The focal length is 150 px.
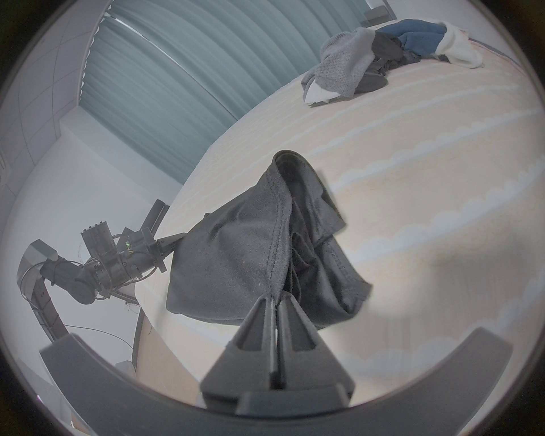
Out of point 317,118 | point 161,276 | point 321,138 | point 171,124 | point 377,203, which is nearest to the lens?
point 377,203

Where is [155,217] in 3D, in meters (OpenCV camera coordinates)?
(-1.846, -0.017, 1.955)

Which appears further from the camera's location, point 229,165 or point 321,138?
point 229,165

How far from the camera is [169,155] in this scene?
72.08 inches

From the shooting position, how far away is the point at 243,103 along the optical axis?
4.133 feet

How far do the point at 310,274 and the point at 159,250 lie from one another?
0.287 meters

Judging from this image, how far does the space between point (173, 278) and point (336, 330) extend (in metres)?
0.258

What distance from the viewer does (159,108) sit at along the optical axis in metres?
1.228

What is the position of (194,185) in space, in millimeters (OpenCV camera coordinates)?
(-389, -163, 673)

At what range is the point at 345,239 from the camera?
0.110 meters

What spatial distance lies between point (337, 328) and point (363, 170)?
0.456 feet

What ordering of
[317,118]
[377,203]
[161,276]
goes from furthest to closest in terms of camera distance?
[161,276]
[317,118]
[377,203]

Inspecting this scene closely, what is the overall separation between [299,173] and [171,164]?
101.98 inches

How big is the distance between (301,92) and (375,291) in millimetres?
596

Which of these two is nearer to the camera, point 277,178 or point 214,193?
point 277,178

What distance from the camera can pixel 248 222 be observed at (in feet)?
0.497

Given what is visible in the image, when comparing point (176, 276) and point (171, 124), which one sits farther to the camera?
point (171, 124)

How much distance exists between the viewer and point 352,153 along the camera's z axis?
148mm

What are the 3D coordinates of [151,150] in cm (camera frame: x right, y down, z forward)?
(-184.9, -104.3, 174.1)

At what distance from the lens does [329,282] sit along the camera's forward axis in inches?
3.62

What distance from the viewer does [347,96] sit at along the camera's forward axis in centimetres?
20.3

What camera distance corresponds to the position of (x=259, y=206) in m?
0.142

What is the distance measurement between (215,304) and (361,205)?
0.176 metres
